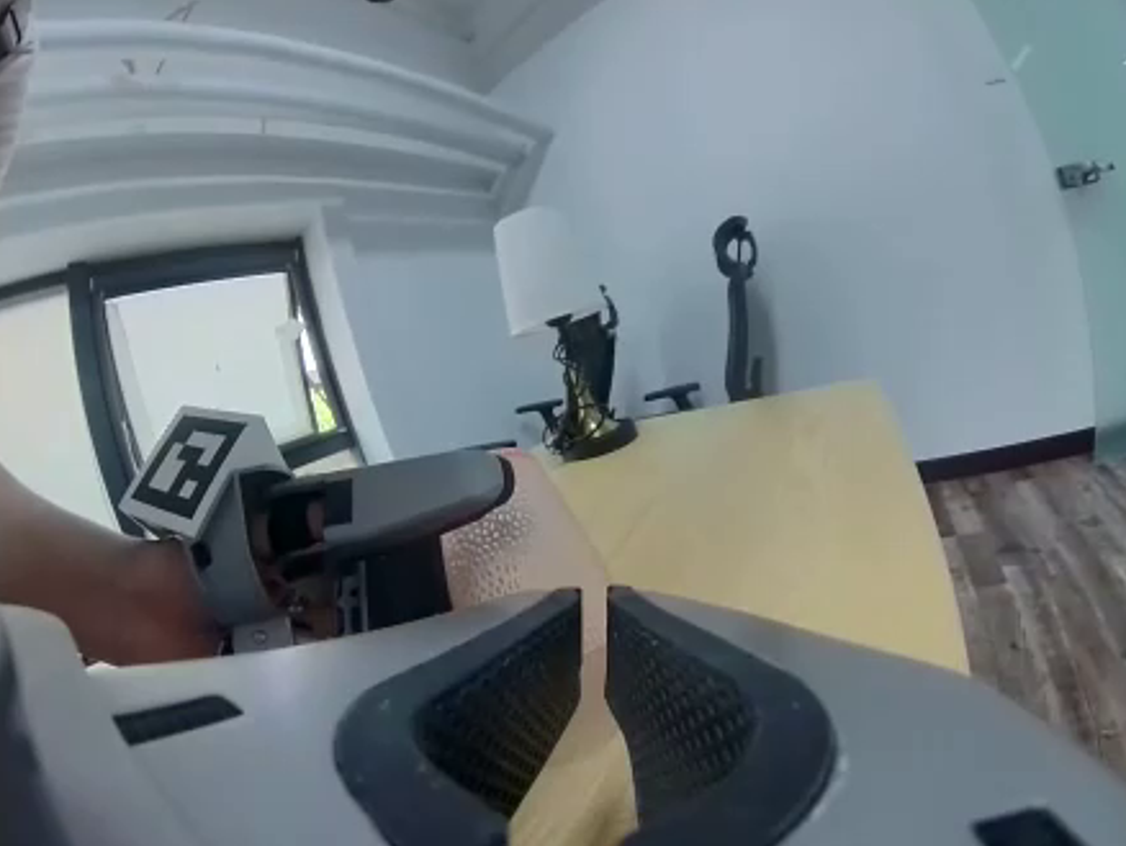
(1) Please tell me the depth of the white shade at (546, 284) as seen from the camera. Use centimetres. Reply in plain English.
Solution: Somewhere near 52.7 cm.
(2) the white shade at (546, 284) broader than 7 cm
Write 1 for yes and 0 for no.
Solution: 1
